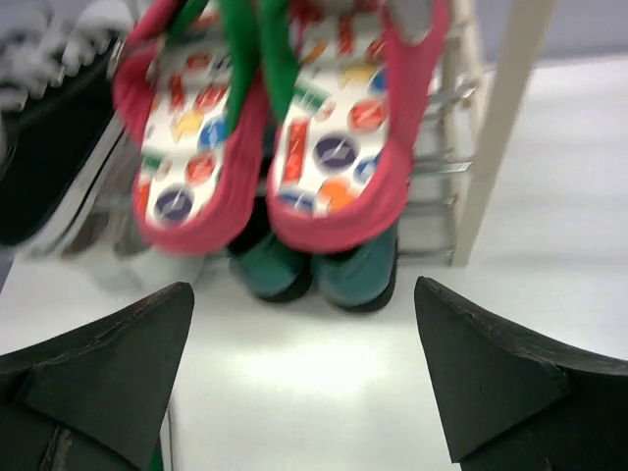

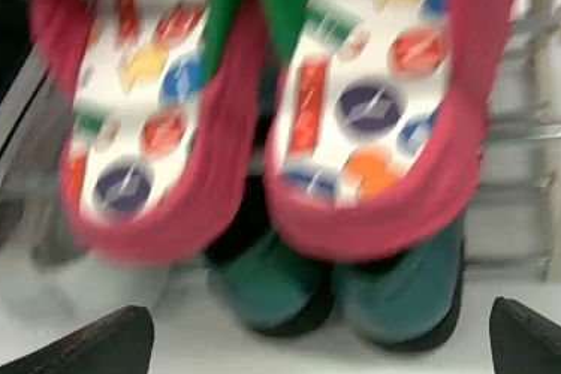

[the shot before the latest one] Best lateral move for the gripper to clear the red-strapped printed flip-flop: right.
